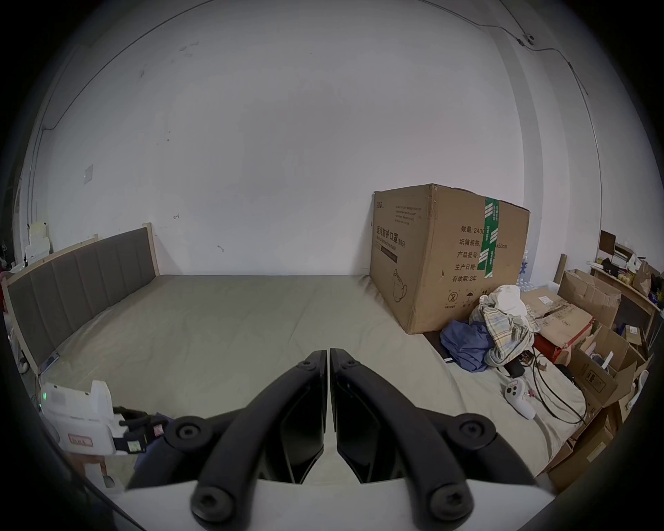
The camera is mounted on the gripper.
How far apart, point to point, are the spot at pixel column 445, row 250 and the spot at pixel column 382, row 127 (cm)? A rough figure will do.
87 centimetres.

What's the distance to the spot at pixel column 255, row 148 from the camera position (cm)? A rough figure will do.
94 centimetres.

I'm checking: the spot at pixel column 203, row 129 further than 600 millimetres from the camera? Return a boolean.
True

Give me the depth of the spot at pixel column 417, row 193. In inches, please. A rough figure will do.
22 inches.

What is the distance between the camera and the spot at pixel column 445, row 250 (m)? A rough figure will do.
0.54 metres.

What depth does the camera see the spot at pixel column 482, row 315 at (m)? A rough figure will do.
0.50 metres.

